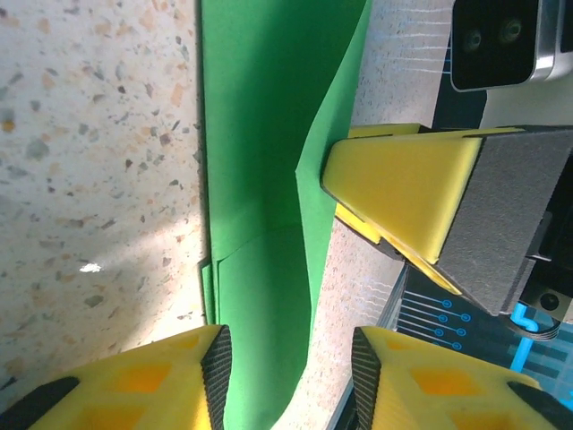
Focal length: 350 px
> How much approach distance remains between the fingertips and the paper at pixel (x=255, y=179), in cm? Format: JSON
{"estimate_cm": 4.1}
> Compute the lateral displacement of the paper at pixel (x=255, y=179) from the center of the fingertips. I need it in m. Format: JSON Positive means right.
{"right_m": -0.012}
